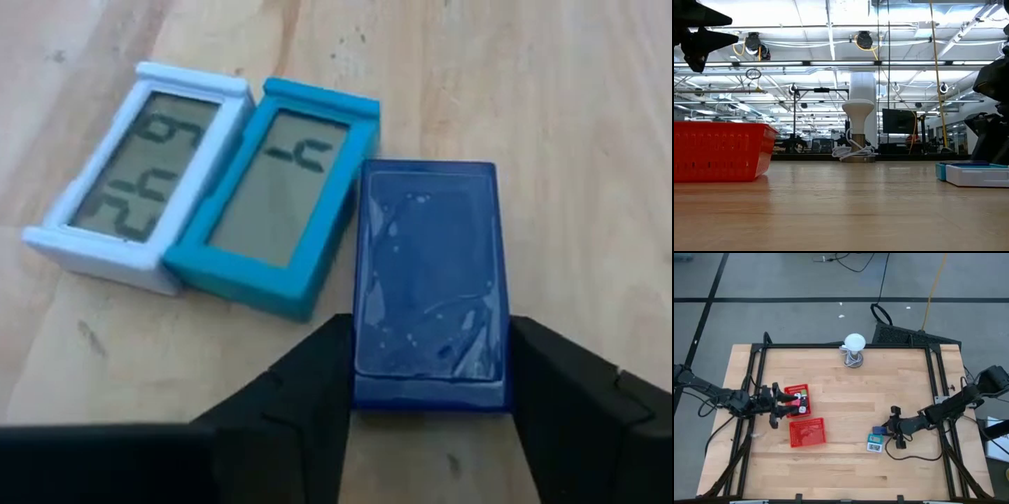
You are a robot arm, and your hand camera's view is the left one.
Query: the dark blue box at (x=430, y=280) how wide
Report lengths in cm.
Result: It measures about 3.3 cm.
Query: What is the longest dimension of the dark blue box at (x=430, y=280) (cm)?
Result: Around 5.9 cm long.
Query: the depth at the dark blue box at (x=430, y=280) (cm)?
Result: I'd estimate 10.0 cm.
